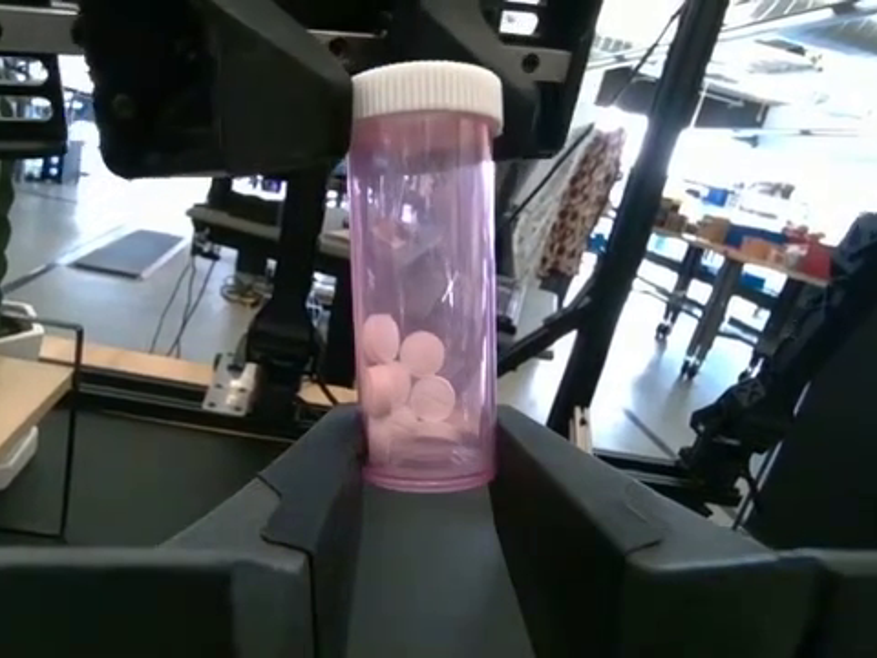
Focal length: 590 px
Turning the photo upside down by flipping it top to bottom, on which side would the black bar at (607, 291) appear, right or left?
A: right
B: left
A: right
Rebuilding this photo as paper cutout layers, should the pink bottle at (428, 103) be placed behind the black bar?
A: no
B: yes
A: no
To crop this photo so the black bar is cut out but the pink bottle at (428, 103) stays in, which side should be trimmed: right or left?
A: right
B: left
A: right
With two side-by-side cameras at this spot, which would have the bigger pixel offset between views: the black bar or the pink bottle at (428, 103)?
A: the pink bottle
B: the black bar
A: the pink bottle
